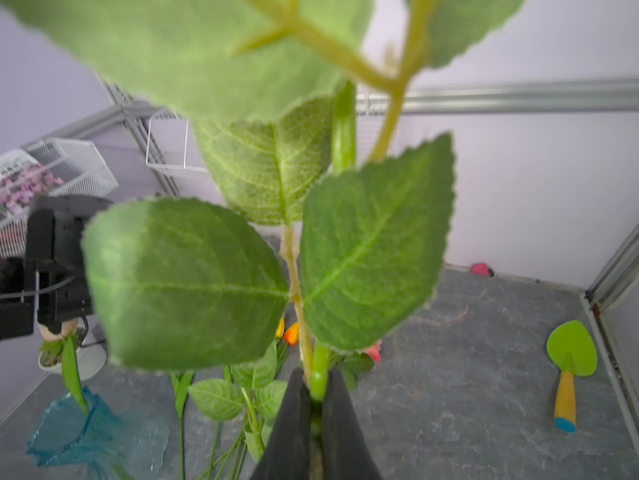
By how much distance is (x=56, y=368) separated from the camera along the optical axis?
1.747 ft

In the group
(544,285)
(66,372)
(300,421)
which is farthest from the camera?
(544,285)

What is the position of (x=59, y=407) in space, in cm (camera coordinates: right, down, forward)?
(-35.8, 21.5, 36.3)

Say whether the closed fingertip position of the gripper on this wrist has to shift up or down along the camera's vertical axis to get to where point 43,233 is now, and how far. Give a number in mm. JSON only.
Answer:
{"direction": "up", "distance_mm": 54}

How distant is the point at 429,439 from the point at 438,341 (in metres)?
0.173

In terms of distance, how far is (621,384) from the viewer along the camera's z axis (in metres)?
0.489

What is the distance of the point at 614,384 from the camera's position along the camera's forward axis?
489mm

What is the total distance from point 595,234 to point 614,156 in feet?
0.504

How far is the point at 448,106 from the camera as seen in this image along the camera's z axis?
44.9cm

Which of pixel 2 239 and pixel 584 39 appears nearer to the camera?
pixel 584 39

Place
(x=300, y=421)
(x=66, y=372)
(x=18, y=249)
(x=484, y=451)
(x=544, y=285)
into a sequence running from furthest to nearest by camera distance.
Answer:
1. (x=544, y=285)
2. (x=18, y=249)
3. (x=484, y=451)
4. (x=66, y=372)
5. (x=300, y=421)

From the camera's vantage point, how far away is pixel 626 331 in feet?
1.791

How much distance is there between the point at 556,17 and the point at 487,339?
510 millimetres

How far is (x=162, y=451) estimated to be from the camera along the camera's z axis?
1.583 ft

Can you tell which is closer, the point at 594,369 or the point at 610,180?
the point at 610,180

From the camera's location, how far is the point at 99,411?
36.8cm

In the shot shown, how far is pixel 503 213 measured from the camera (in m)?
0.563

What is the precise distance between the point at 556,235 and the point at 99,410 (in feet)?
2.743

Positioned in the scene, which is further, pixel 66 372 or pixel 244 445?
pixel 244 445

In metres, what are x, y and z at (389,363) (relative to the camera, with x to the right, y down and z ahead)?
(0.141, 0.231, 0.551)

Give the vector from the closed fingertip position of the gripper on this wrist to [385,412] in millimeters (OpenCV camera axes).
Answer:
(121, 239, 397)

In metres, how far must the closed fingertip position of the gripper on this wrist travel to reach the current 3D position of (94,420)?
0.438

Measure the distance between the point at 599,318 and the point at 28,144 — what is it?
49.66 inches

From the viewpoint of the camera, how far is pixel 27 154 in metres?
0.536

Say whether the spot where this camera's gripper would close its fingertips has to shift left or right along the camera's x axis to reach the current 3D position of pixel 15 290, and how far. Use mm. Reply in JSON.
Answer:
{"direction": "left", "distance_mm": 287}

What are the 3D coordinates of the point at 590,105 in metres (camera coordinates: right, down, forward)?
(0.387, -0.179, 0.390)
